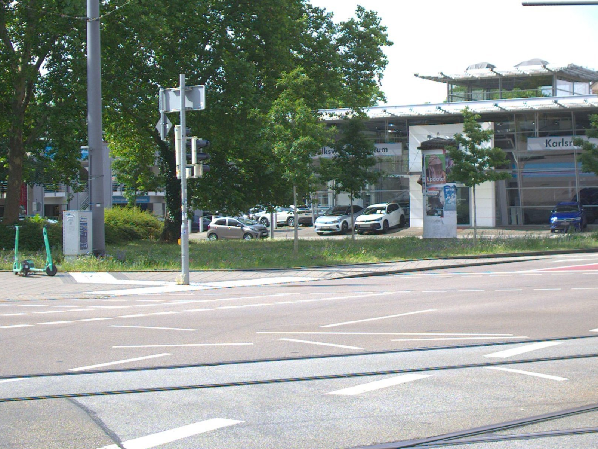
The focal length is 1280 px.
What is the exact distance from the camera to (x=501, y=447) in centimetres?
807

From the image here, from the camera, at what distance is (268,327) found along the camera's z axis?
1626cm

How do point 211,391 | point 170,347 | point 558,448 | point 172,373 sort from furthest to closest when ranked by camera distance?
point 170,347 > point 172,373 > point 211,391 > point 558,448

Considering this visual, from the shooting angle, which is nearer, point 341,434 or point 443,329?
point 341,434

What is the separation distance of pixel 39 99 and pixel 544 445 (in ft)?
139

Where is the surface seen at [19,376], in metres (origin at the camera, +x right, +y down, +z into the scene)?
(-2.59, 1.40, 11.87)

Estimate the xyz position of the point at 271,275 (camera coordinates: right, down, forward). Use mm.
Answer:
(-655, 1210, 30742)

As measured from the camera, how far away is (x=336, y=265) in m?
33.4

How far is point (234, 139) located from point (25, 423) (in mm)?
41987

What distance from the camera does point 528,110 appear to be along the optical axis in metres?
74.0

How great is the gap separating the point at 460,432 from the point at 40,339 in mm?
7685

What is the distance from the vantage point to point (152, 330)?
15944mm

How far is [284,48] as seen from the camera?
49.4 metres

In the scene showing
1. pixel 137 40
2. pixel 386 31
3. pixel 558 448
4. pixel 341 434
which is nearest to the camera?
pixel 558 448

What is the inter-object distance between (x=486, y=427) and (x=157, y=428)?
2261 mm

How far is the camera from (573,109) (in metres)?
73.7

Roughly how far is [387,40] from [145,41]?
1050 cm

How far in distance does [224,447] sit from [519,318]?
928 cm

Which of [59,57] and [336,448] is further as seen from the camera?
[59,57]

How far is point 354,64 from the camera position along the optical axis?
52574 mm

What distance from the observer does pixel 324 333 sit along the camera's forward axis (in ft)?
50.0

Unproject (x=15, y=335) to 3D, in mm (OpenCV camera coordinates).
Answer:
(-3453, 1341, 15621)

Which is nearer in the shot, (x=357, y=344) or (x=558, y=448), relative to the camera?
(x=558, y=448)
